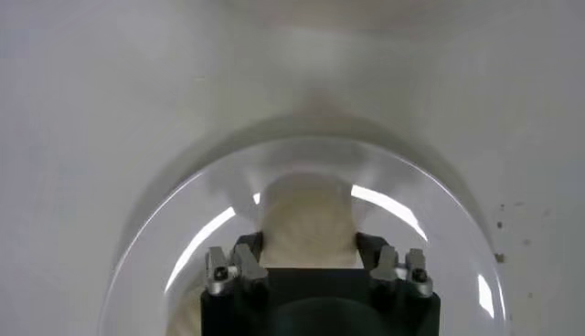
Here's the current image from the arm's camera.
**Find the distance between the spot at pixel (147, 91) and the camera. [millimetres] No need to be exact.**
237

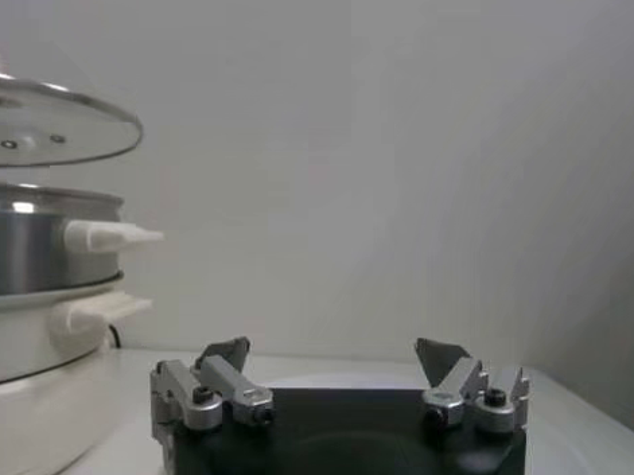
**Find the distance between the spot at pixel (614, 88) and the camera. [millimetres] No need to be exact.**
628

